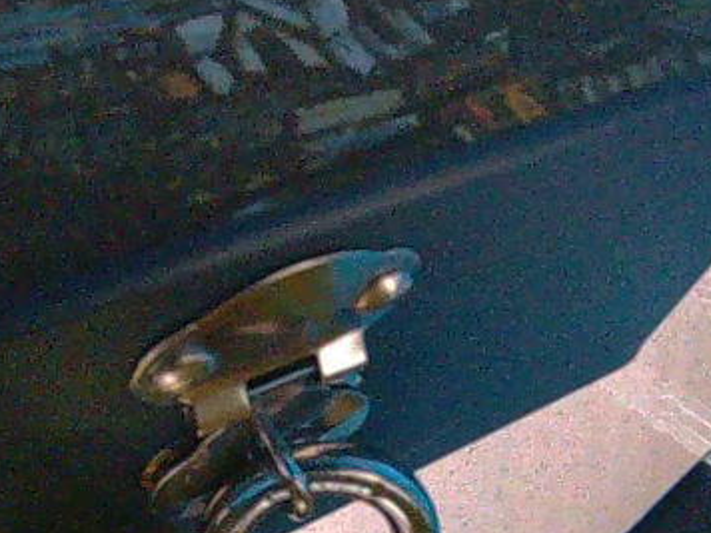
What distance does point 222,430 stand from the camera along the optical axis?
2.75 inches

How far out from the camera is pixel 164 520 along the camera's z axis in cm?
8.2

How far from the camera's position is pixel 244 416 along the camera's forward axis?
7.0 cm

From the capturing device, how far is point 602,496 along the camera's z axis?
0.680 metres

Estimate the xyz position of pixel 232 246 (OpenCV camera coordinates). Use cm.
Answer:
(-0.9, -0.1, 5.7)

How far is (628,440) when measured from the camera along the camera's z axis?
2.110ft

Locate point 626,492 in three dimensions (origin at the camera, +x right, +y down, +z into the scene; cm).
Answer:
(24.9, 20.9, 72.2)

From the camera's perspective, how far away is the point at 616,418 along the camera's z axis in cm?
59.6

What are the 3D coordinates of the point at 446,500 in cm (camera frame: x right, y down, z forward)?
(5.6, 14.4, 47.6)

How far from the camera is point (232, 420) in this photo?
69 millimetres

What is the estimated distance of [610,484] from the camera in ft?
2.215

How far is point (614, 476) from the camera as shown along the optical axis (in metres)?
0.673
